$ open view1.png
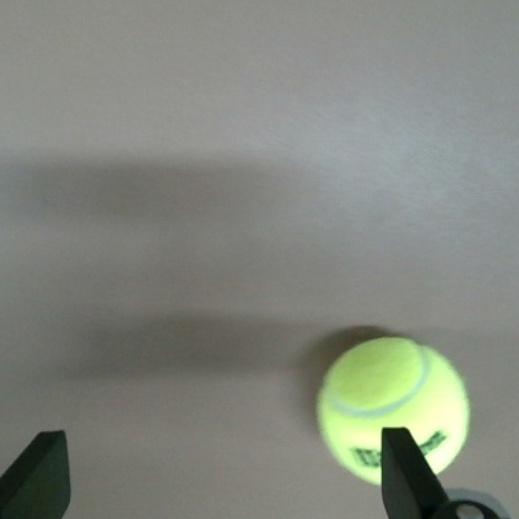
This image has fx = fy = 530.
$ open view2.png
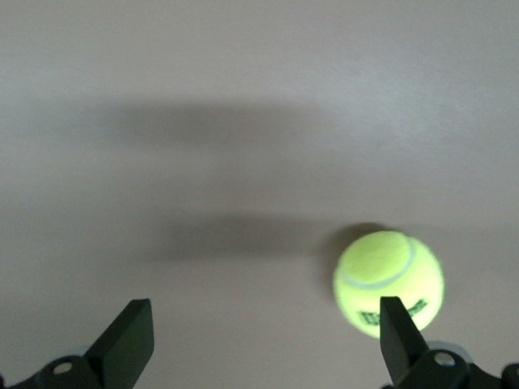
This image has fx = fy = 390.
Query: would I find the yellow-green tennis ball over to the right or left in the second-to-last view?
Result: Right.
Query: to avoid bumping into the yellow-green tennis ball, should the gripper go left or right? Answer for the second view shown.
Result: Left.
